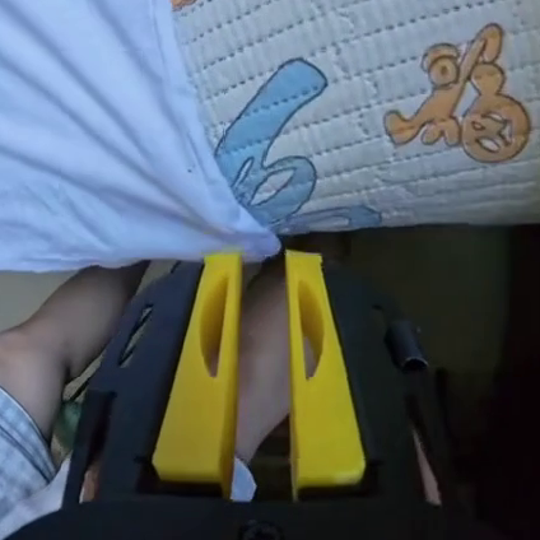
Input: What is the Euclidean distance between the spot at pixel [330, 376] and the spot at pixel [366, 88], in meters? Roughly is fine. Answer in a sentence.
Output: distance from the spot at pixel [330, 376] to the spot at pixel [366, 88] is roughly 0.13 metres
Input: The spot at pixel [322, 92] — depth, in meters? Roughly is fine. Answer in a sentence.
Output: From the look of it, the spot at pixel [322, 92] is 0.15 metres from the camera.
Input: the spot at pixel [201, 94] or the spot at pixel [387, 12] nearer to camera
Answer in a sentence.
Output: The spot at pixel [201, 94] and the spot at pixel [387, 12] differ in depth, and the closer of them is the spot at pixel [387, 12].
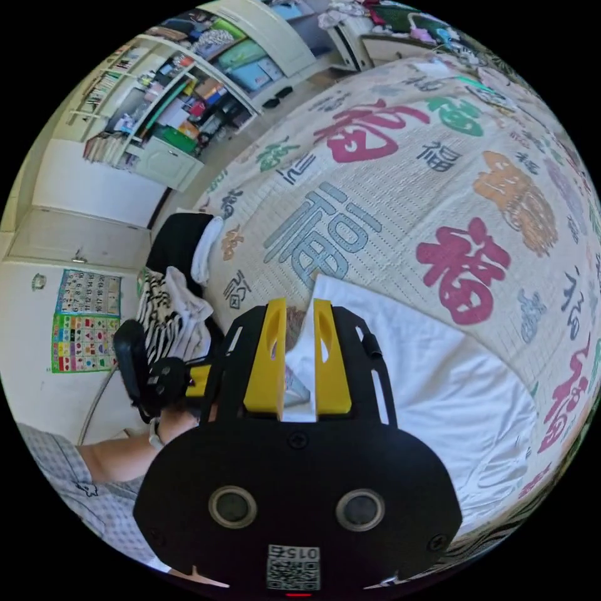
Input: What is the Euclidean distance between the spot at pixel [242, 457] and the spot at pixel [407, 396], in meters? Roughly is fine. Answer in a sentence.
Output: distance from the spot at pixel [242, 457] to the spot at pixel [407, 396] is roughly 0.23 metres
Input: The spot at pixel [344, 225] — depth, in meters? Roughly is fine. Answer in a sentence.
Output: From the look of it, the spot at pixel [344, 225] is 0.24 metres from the camera.
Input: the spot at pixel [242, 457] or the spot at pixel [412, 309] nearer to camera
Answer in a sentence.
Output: The spot at pixel [242, 457] and the spot at pixel [412, 309] differ in depth, and the closer of them is the spot at pixel [242, 457].
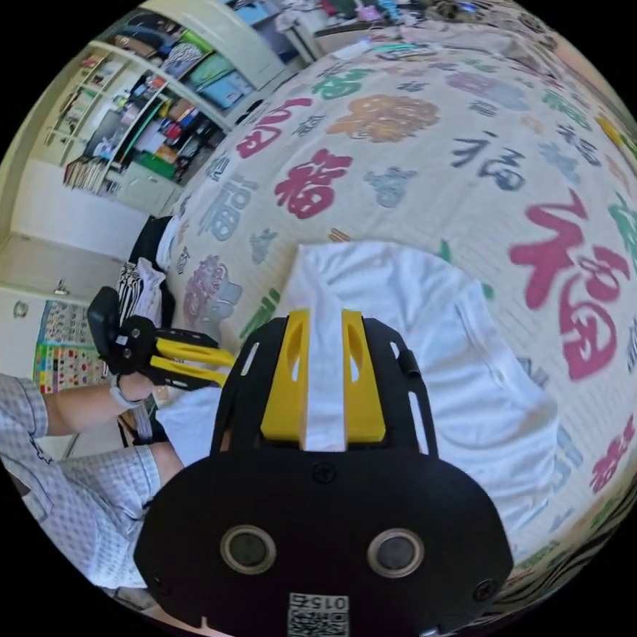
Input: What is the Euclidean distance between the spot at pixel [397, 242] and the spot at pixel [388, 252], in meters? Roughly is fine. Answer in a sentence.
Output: distance from the spot at pixel [397, 242] to the spot at pixel [388, 252] is roughly 0.02 metres
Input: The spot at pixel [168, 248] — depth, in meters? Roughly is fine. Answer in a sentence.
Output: From the look of it, the spot at pixel [168, 248] is 0.50 metres from the camera.
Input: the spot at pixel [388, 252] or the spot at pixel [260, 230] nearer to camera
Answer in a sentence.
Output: The spot at pixel [388, 252] and the spot at pixel [260, 230] differ in depth, and the closer of them is the spot at pixel [388, 252].
